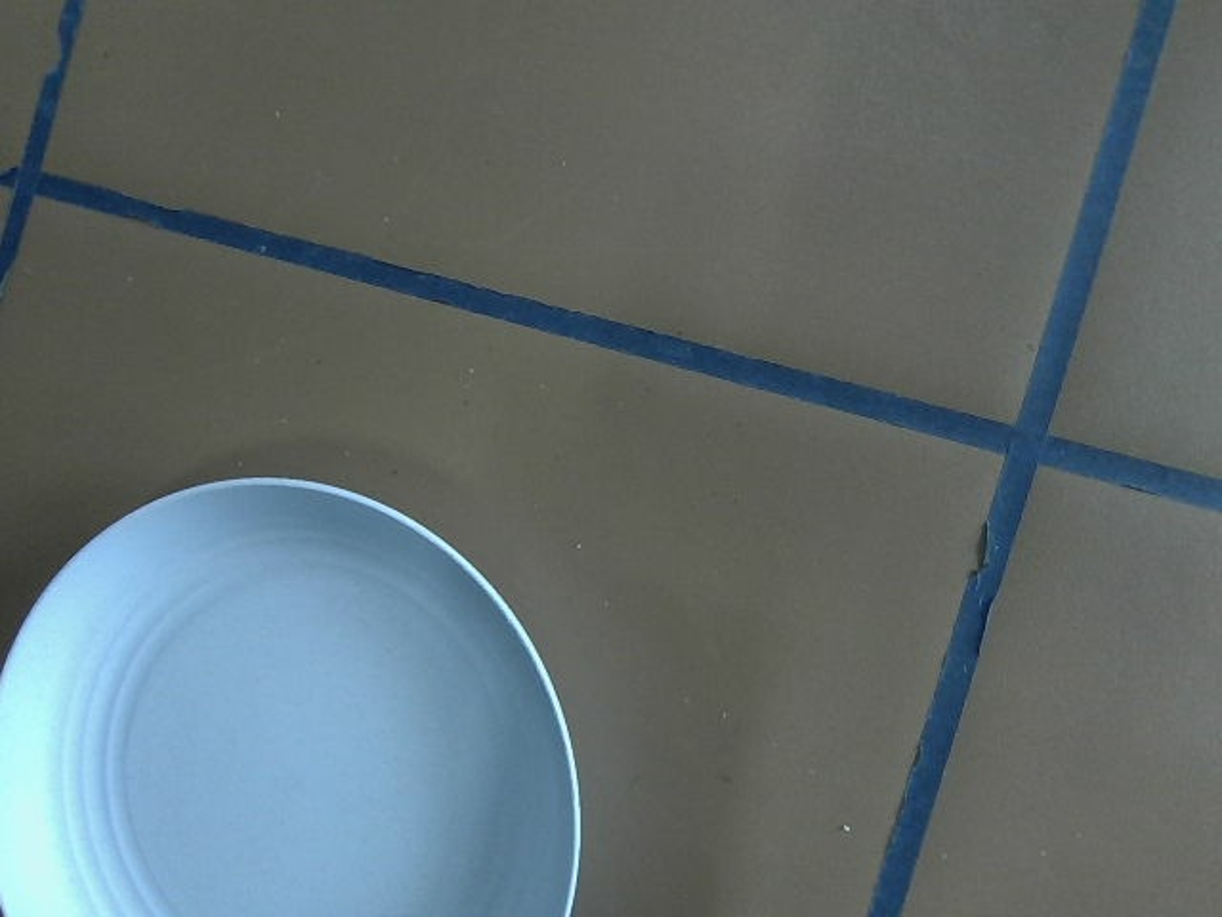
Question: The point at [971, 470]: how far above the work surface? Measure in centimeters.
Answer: It's 0.0 centimeters up.

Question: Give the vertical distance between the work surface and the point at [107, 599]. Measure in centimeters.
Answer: It's 2.4 centimeters up.

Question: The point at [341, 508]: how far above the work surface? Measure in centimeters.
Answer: It's 2.3 centimeters up.

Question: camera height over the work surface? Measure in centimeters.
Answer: The camera is at 31.3 centimeters.

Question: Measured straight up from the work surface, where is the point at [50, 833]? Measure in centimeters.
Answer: It's 2.9 centimeters up.

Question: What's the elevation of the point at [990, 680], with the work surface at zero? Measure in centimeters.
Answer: Its height is 0.0 centimeters.

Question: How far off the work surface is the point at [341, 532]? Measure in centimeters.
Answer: Its height is 1.6 centimeters.

